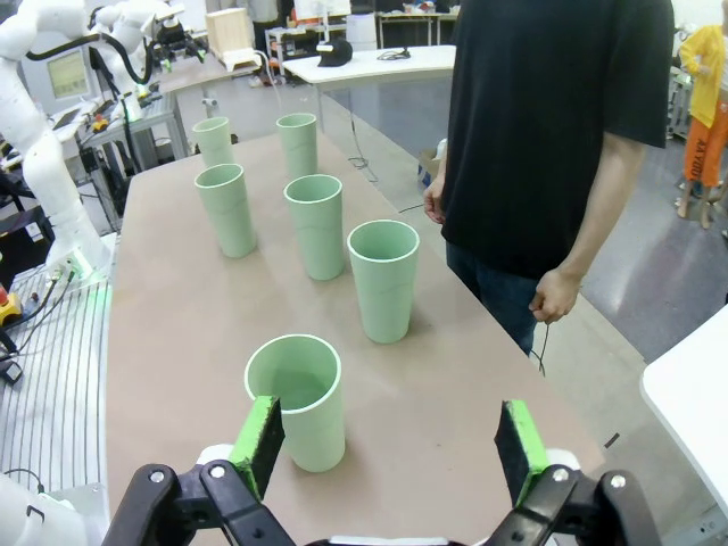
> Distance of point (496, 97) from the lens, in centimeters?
Approximately 60 centimetres
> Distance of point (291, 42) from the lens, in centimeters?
Approximately 485 centimetres
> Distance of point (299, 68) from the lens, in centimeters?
Approximately 200 centimetres
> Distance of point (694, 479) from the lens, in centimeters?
Approximately 112 centimetres
